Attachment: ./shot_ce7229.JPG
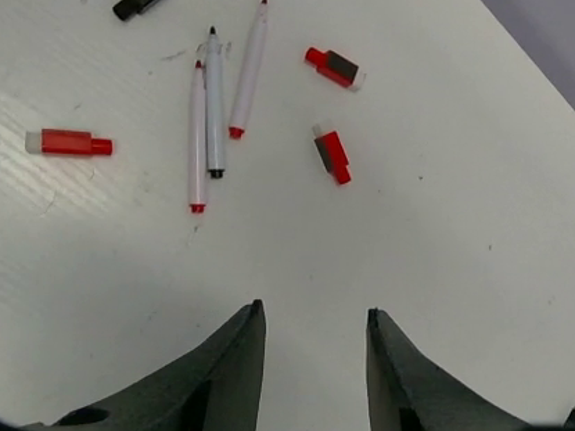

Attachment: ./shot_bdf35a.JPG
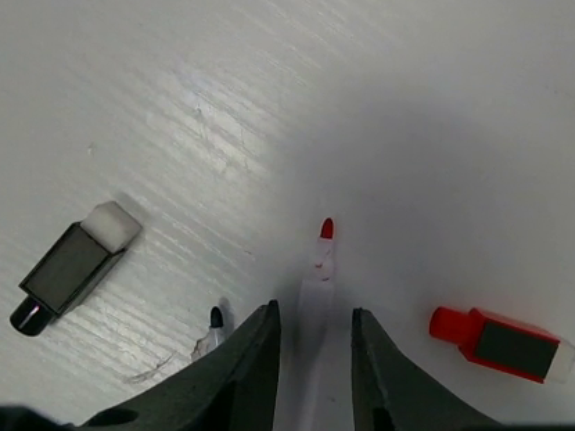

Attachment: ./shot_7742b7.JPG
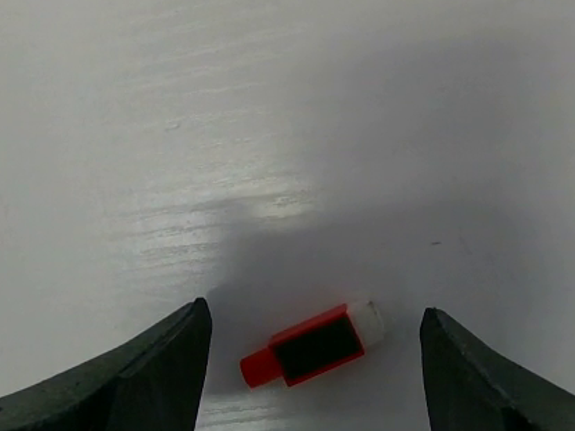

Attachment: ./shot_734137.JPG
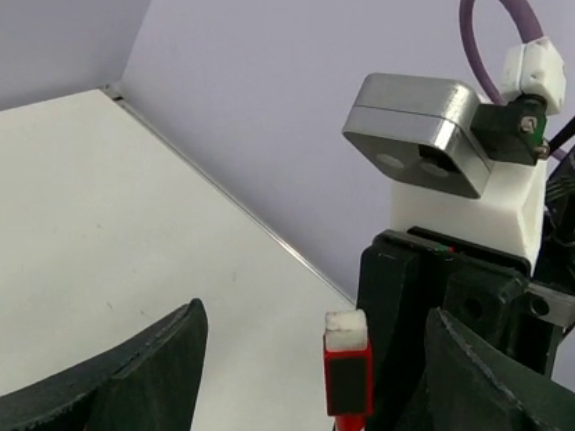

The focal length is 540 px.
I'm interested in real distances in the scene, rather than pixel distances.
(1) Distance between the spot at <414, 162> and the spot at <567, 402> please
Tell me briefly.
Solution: Just about 0.111 m.
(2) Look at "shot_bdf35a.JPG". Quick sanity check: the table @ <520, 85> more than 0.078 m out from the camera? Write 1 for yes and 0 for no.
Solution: 1
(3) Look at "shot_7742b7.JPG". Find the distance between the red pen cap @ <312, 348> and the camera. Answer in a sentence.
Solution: It's roughly 0.143 m from the lens.
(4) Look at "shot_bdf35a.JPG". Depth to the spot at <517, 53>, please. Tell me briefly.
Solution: Looks like 0.145 m.
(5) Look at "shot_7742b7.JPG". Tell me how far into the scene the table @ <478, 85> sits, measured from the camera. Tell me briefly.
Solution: About 0.146 m from the camera.
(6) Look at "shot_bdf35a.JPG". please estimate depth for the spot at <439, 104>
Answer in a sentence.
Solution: The camera is 0.147 m from the spot at <439, 104>.
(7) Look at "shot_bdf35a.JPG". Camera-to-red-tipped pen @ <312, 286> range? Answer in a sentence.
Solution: It's about 0.151 m away.
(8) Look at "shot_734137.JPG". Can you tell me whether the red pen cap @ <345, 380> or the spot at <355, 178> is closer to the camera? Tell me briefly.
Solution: The red pen cap @ <345, 380>.
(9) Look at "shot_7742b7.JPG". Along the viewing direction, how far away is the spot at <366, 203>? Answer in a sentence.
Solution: It's about 0.150 m away.
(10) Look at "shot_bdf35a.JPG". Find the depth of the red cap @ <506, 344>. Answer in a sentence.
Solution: That's 0.140 m.
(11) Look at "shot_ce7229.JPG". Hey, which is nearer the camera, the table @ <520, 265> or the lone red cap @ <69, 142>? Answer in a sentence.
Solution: The lone red cap is closest.
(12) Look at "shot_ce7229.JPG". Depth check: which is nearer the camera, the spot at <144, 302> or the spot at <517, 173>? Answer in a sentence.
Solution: I'd say the spot at <144, 302>.
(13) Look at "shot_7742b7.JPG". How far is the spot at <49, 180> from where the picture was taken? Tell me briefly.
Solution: Depth: 0.158 m.
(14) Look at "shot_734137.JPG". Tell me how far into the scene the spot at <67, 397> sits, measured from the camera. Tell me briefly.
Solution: Maybe 0.084 m.
